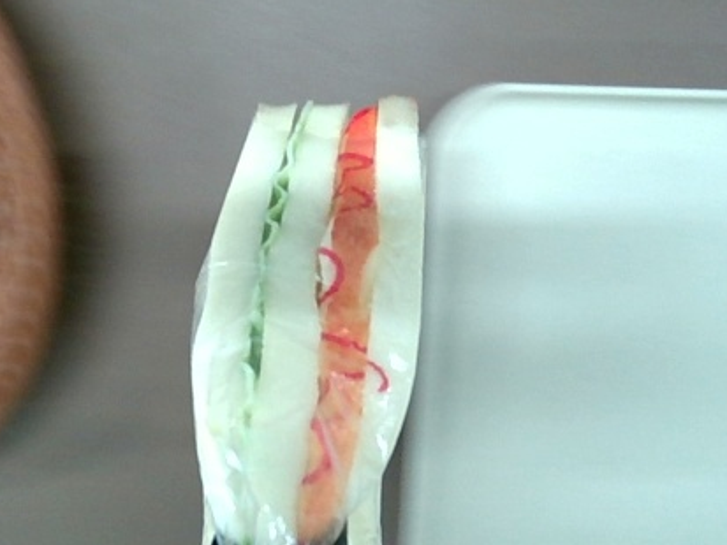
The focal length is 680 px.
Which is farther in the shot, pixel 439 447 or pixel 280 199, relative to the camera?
pixel 439 447

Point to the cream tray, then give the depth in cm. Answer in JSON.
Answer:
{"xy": [653, 345], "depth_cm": 32.7}

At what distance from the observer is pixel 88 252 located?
1.030ft

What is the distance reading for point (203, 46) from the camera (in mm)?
295

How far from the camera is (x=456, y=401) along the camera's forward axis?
1.092 feet

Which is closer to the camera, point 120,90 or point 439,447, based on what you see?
point 120,90

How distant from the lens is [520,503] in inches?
13.62

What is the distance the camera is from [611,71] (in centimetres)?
30.0

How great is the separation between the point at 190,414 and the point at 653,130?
0.252 m

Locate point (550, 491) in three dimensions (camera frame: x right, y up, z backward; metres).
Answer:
(0.095, -0.112, -0.344)

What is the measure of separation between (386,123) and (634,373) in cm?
22.6

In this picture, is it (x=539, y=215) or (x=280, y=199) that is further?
(x=539, y=215)

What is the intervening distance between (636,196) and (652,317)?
59 millimetres

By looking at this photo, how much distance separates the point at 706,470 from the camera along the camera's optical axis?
342mm

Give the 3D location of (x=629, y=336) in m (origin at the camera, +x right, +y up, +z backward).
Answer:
(0.126, -0.031, -0.326)

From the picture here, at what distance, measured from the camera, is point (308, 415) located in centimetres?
12.5

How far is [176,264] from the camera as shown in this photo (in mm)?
316

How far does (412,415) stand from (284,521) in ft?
0.720

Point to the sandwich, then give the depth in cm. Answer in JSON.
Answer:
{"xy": [312, 345], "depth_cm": 13.0}
